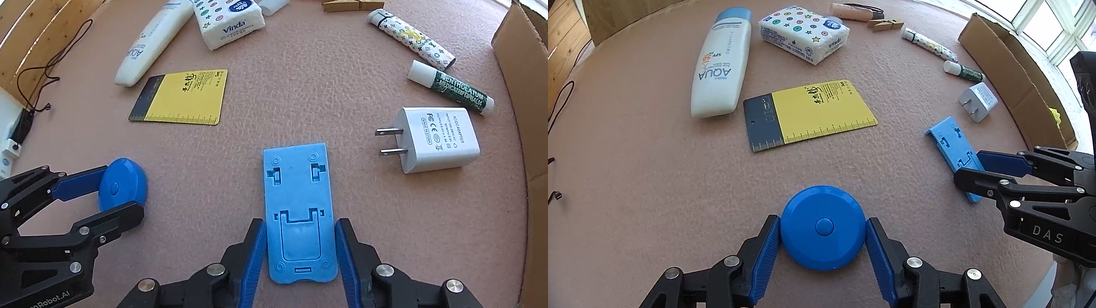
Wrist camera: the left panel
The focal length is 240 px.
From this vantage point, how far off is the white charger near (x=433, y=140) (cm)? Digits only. 11.4
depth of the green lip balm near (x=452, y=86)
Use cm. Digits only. 13.4
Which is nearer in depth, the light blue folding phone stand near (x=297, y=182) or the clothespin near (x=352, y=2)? light blue folding phone stand
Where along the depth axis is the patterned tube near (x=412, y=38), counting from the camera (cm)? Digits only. 15.6
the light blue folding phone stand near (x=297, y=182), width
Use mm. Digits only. 37
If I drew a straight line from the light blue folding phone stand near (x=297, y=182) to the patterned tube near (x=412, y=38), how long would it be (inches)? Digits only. 5.8
